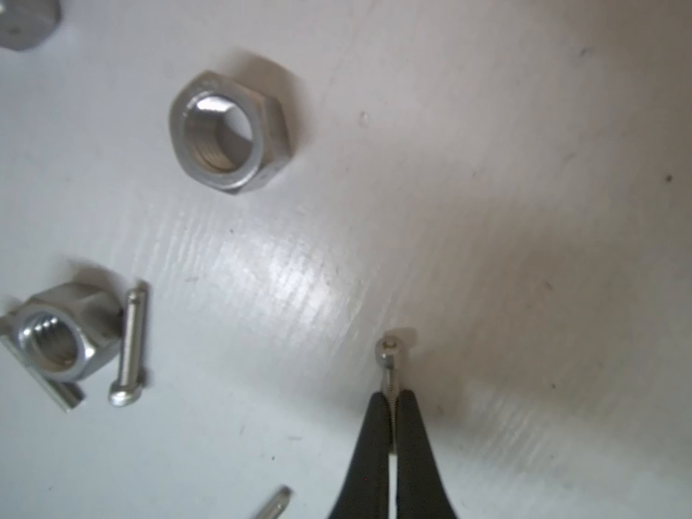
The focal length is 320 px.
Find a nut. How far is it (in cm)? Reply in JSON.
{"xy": [227, 122], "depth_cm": 8.3}
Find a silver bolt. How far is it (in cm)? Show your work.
Location: (127, 386)
Opposite edges: (122, 406), (143, 290)
Span in the image = sqrt((143 - 122)**2 + (406 - 290)**2) = 118 px
True span ~ 3.6 cm
Depth = focal length * true span / span in the image = 320 * 3.6 / 118 = 9.8 cm
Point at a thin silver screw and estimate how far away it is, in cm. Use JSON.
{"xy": [390, 347], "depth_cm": 9.3}
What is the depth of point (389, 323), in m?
0.092
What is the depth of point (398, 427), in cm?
7.9
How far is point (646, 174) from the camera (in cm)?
7.9
